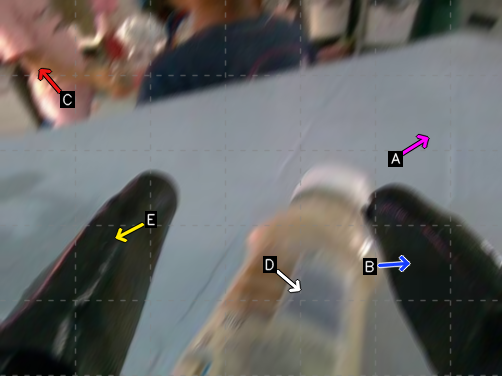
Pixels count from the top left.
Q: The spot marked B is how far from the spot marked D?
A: Going straight from the spot marked D to the spot marked B covers 0.039 m.
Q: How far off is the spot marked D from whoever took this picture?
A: The spot marked D is at a depth of 0.109 m.
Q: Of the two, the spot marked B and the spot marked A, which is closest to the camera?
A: Comparing how far the spot marked B and the spot marked A are from the camera, the nearer is the spot marked B.
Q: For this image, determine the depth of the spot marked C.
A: The estimated depth of the spot marked C from the camera is 0.912 m.
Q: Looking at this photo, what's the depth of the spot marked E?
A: From the look of it, the spot marked E is 0.067 m from the camera.
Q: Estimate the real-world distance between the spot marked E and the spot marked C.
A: distance from the spot marked E to the spot marked C is roughly 1.081 m
